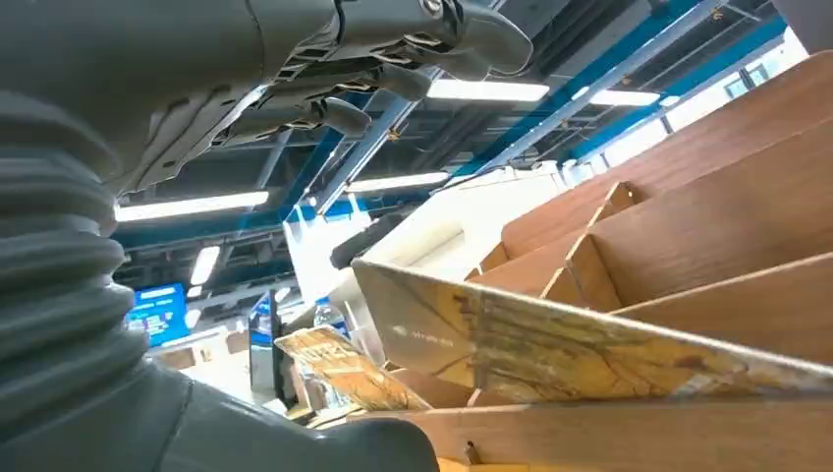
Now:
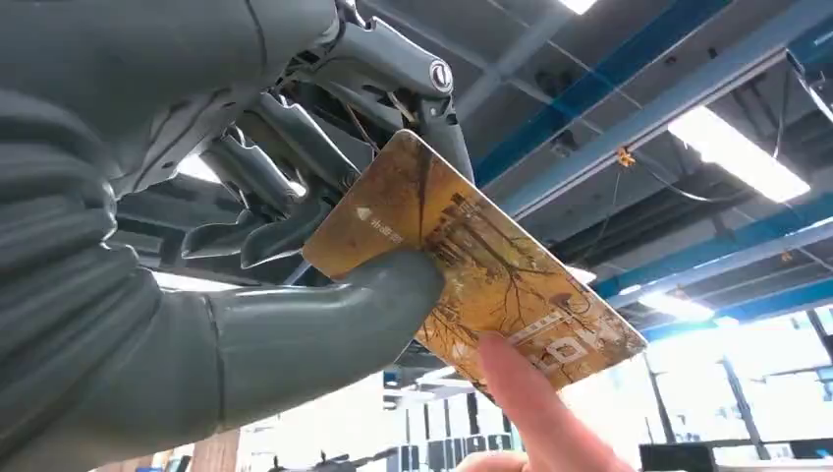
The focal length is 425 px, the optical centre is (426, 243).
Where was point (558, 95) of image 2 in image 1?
out of view
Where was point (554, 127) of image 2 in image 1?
out of view
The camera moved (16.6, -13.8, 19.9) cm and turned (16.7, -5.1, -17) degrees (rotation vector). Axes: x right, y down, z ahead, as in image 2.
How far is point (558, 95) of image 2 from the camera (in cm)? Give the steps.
In image 1: out of view, so can't triangulate
Depth by eye ~ 229.0 cm
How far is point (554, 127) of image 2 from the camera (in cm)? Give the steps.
In image 1: out of view, so can't triangulate
Depth by eye ~ 229.5 cm
